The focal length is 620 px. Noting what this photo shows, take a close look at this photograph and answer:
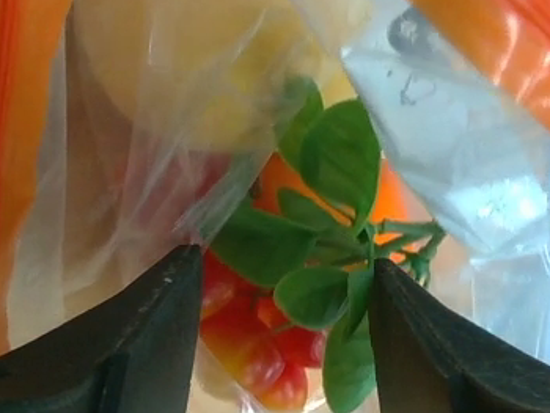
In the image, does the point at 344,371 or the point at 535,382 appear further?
the point at 344,371

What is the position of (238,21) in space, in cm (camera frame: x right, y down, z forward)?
(-1.0, -5.3, 17.4)

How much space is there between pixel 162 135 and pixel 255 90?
29mm

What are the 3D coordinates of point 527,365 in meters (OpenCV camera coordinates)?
(0.034, 0.022, 0.083)

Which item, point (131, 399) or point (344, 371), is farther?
point (344, 371)

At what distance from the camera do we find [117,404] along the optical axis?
83 millimetres

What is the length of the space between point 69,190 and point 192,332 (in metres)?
0.05

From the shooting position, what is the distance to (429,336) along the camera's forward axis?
0.310 feet

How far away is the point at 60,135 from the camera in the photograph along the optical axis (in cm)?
15.9

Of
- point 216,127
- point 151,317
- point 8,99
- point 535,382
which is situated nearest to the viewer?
point 535,382

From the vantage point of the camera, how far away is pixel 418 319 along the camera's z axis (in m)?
0.10

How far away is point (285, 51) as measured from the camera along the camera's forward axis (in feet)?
0.56

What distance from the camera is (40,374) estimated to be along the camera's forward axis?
0.07m

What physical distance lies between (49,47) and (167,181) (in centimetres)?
4.6

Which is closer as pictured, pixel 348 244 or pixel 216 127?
pixel 348 244

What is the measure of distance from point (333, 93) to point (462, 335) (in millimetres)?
89

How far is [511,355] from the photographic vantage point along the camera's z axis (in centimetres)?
8.7

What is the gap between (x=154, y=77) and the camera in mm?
170

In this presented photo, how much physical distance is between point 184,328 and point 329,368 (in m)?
0.04

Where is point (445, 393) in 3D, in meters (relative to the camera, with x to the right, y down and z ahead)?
(0.022, 0.024, 0.078)

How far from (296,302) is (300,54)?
0.228 ft

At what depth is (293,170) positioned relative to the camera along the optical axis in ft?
0.53

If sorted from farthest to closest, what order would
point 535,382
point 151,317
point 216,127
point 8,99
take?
point 216,127, point 8,99, point 151,317, point 535,382
